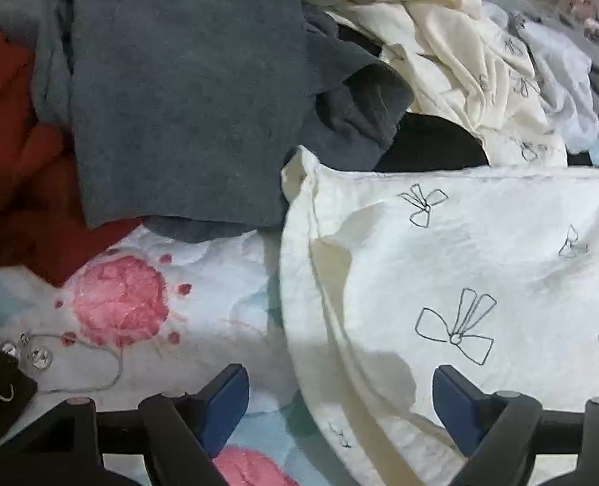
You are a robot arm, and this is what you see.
Prompt: What is the depth value of pixel (x=309, y=164)? Use meters. Tell me briefly.
Response: In this image, the depth of pixel (x=309, y=164) is roughly 0.201 m.

Prompt: Verify: pixel (x=16, y=310) has smaller depth from the camera than pixel (x=453, y=292). True or false?
Response: true

Prompt: How far off is pixel (x=14, y=368) from whoever took this picture? Use meters. Tell me briefly.
Response: From the lens, pixel (x=14, y=368) is about 0.137 m away.

